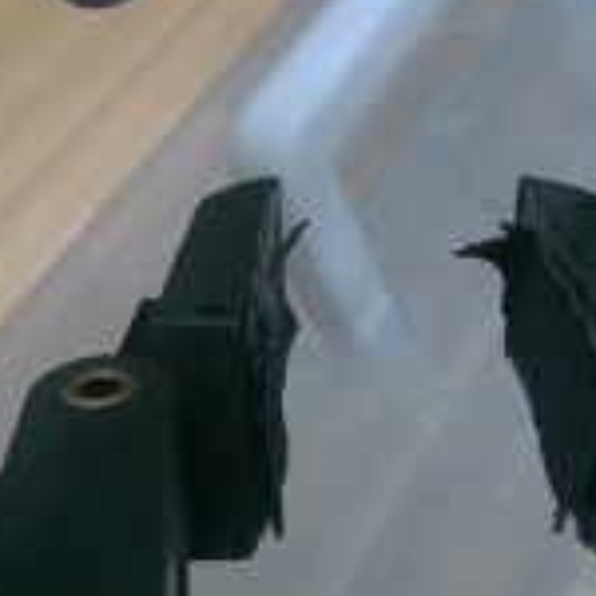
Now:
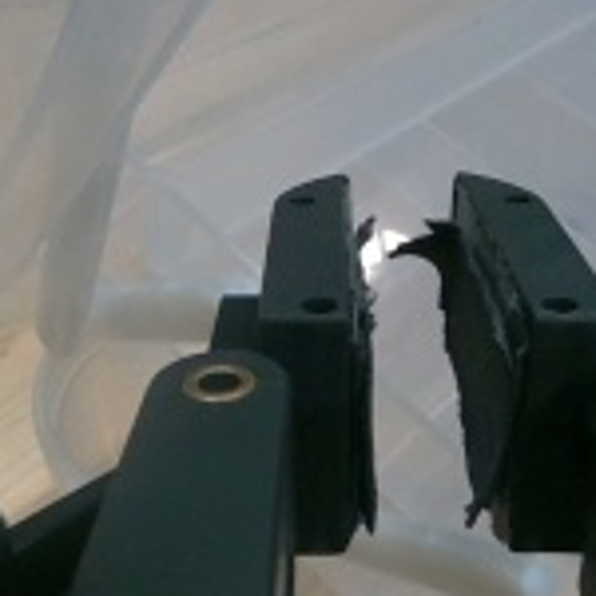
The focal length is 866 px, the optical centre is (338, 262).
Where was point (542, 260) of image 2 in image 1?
on the gripper
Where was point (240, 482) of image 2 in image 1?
on the gripper
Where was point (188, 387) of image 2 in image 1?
on the gripper
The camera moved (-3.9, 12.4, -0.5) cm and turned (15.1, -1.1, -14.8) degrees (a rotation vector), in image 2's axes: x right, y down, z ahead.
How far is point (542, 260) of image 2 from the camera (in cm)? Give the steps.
Match in image 1: it moves with the camera, so can't triangulate
Depth ≈ 9.3 cm
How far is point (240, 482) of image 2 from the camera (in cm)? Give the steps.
Match in image 1: it moves with the camera, so can't triangulate
Depth ≈ 6.4 cm
